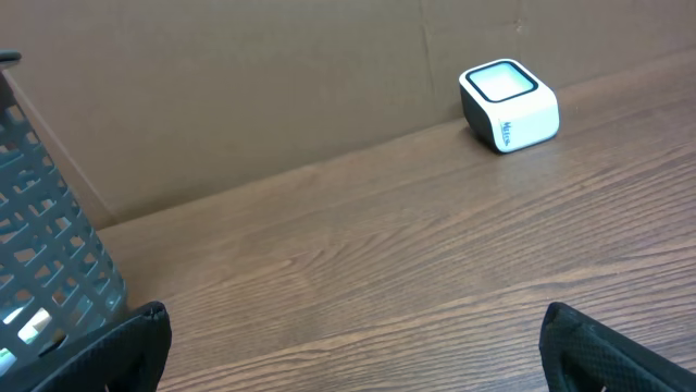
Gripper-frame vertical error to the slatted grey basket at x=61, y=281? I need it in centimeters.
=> down by 12.2
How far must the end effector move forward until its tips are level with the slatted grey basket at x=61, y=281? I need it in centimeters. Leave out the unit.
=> 16.3
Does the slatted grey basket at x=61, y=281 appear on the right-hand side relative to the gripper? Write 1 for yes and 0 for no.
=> 0
